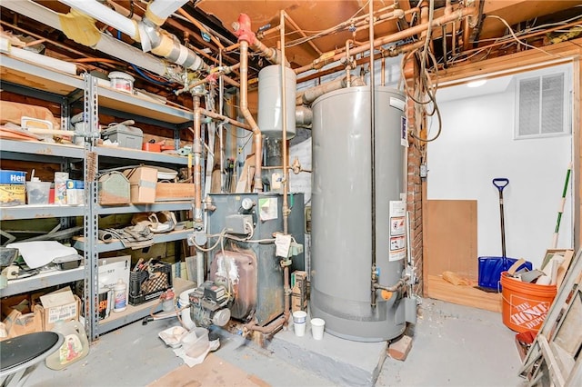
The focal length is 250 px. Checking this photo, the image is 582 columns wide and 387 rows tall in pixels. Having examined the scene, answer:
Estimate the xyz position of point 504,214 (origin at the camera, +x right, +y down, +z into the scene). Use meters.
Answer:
(2.59, 0.26, 3.07)

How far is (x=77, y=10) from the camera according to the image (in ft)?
5.08

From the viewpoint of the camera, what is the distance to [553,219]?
2.79 m

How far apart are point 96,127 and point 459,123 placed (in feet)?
13.1

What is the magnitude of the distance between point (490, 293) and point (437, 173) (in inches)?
62.8

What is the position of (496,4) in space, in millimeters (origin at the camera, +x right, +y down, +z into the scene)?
(1484, -1366, 1832)

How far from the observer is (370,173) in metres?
1.62

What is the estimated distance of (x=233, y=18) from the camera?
208cm

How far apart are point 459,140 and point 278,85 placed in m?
2.71

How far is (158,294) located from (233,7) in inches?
96.6

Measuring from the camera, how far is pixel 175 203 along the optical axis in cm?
226

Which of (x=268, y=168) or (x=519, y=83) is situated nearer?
(x=268, y=168)

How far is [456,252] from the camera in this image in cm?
320

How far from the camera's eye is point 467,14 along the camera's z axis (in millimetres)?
1680

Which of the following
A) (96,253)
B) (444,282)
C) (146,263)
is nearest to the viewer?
(96,253)

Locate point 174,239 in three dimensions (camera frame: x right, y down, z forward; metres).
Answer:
(-1.04, 0.41, 2.24)

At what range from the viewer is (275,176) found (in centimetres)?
204

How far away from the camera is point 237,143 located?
306cm

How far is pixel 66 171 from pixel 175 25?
4.87 ft

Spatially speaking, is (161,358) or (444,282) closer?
(161,358)

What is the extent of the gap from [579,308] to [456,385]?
73 cm

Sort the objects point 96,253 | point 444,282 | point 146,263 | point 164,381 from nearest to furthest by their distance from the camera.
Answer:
point 164,381
point 96,253
point 146,263
point 444,282

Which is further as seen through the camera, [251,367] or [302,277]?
[302,277]
